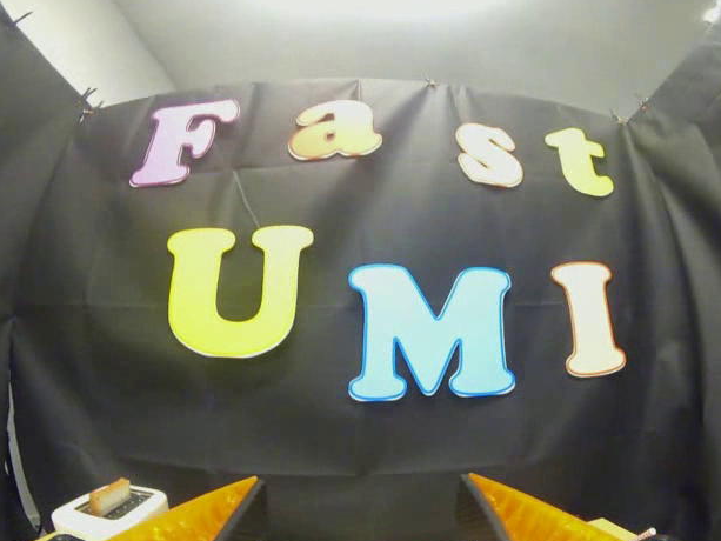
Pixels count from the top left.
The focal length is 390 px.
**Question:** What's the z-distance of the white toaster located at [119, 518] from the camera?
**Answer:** 34.0 centimeters

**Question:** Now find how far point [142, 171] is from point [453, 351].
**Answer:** 90.8 centimeters

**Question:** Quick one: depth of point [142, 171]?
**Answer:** 87.2 centimeters

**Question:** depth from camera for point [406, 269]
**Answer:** 77.6 centimeters

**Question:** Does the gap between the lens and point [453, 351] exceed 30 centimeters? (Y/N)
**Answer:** Y

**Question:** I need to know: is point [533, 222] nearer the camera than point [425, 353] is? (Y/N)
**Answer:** N

